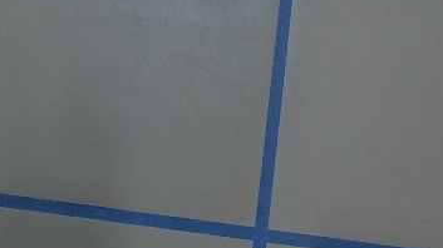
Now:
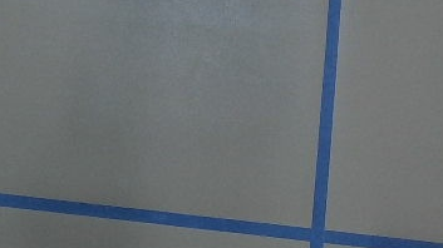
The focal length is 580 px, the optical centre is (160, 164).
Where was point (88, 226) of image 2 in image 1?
[28, 220]
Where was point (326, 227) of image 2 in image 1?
[270, 226]
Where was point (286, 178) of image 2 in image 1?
[231, 176]
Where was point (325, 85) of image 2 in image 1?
[274, 82]
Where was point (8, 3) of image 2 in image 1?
out of view
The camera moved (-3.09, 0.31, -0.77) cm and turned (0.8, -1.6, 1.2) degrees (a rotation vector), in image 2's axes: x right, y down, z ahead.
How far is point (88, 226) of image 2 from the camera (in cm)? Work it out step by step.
In image 1: (28, 220)
Lens distortion: small
Without the rotation = (28, 220) rotated by (-0.8, 1.6, -1.2) degrees = (46, 230)
Disparity in x = 46 - 88 = -42 px
Pixels from centre = 46 - 160 = -114 px
Depth = (focal length * move right - pixels from centre * move ahead) / disparity = (580 * (-3.09) - (-114) * (-0.77)) / (-42) = (-1792.2 - 87.78) / (-42) = -1879.98 / (-42) = 44.8 cm
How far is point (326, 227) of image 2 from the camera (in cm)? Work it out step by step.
In image 1: (270, 226)
Lens distortion: small
Without the rotation = (270, 226) rotated by (-0.8, 1.6, -1.2) degrees = (288, 232)
Disparity in x = 288 - 326 = -38 px
Pixels from centre = 288 - 160 = 128 px
Depth = (focal length * move right - pixels from centre * move ahead) / disparity = (580 * (-3.09) - 128 * (-0.77)) / (-38) = (-1792.2 - (-98.56)) / (-38) = -1693.64 / (-38) = 44.6 cm
